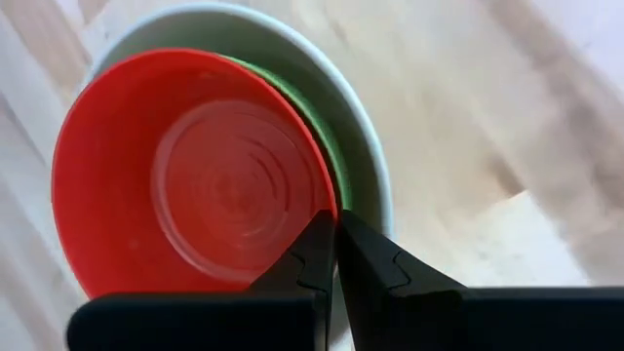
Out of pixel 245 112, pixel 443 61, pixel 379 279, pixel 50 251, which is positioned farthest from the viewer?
pixel 50 251

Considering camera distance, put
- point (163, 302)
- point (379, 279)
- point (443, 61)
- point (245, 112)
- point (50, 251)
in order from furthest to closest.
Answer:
point (50, 251), point (443, 61), point (245, 112), point (379, 279), point (163, 302)

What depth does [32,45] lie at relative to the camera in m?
0.231

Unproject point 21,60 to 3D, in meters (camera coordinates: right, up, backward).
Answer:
(-0.216, 0.084, -0.235)

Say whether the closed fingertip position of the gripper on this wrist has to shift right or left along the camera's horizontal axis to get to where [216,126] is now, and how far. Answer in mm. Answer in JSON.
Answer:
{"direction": "left", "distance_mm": 52}

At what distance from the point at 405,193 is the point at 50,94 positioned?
0.859ft

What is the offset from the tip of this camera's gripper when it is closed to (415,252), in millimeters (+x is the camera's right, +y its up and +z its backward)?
(49, -26, -70)

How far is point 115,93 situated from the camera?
0.124m

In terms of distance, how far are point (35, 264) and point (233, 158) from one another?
0.241 meters

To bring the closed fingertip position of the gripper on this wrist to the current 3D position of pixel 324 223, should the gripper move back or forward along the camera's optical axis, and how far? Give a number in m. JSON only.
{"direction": "back", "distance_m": 0.017}

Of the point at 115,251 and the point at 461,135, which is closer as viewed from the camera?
the point at 115,251

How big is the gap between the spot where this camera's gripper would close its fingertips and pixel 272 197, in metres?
0.044

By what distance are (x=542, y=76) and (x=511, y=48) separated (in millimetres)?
20

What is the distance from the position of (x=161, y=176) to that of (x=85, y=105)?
0.140ft

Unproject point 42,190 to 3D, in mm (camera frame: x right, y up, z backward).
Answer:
(-211, -14, -247)

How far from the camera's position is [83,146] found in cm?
12.9

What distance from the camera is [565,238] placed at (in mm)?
159

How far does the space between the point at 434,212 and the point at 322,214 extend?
9.7 cm

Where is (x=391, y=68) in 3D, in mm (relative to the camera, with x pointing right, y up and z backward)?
(43, 56, -169)

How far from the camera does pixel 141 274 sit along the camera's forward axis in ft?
0.461

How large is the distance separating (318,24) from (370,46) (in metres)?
0.032

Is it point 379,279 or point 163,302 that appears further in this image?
point 379,279

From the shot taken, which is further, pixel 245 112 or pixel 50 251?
pixel 50 251

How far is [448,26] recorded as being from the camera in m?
0.160

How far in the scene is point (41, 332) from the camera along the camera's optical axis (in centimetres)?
27.0

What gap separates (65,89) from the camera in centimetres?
22.8

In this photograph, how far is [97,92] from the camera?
0.122 m
